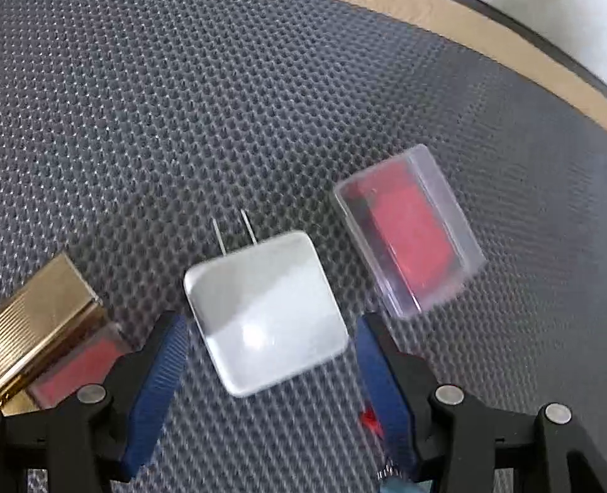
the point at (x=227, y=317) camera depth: 12.5 centimeters
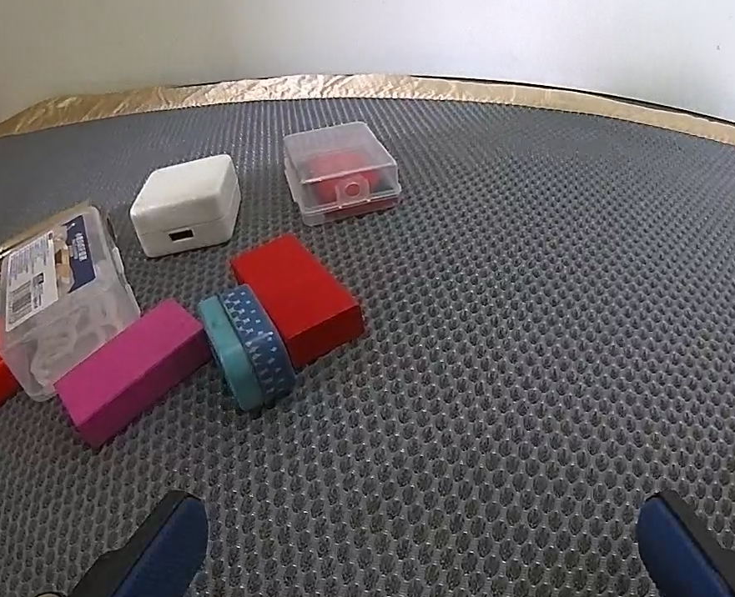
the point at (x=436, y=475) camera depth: 14.1 centimeters
